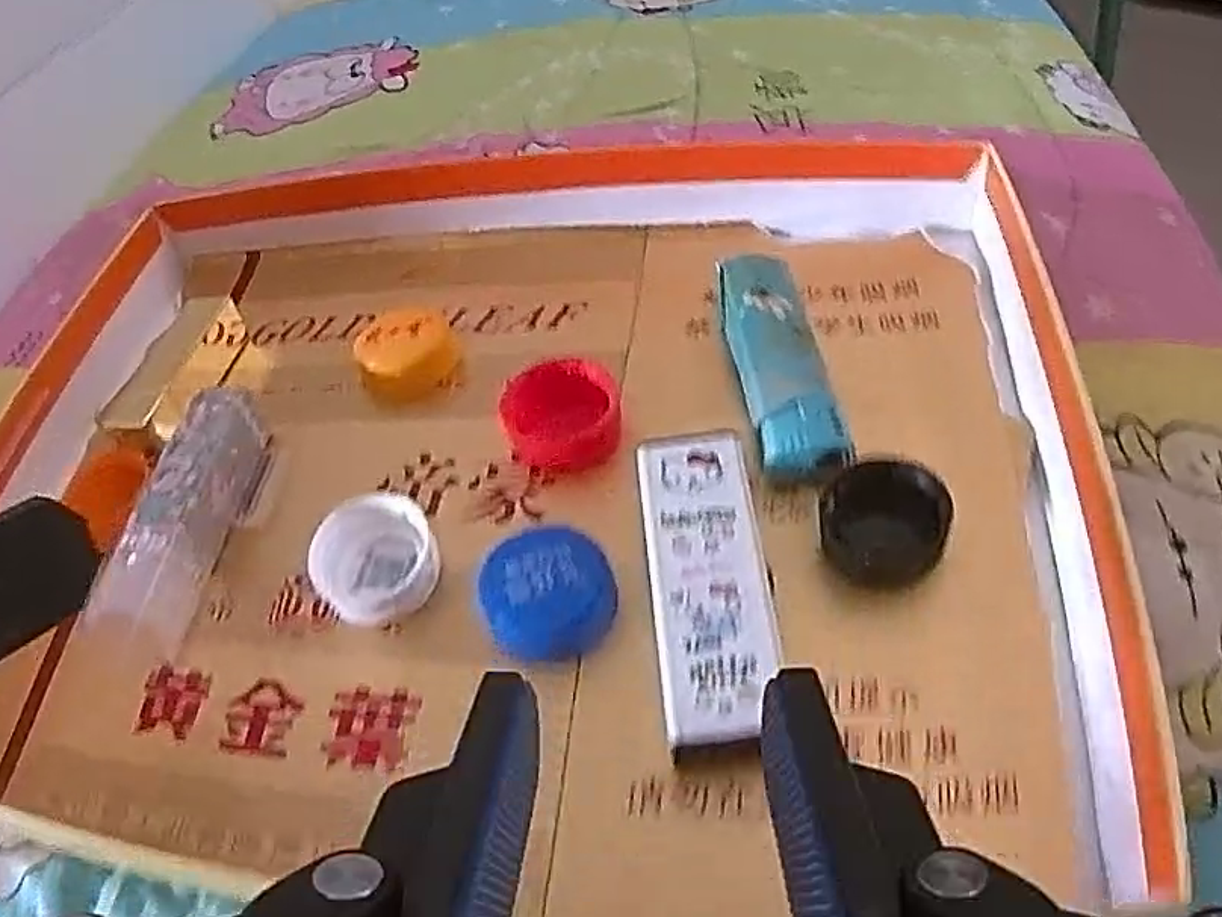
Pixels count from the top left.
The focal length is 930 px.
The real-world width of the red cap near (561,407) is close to 3.1cm.
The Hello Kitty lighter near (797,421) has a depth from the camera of 22.1cm.
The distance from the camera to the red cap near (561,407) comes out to 24.2cm.
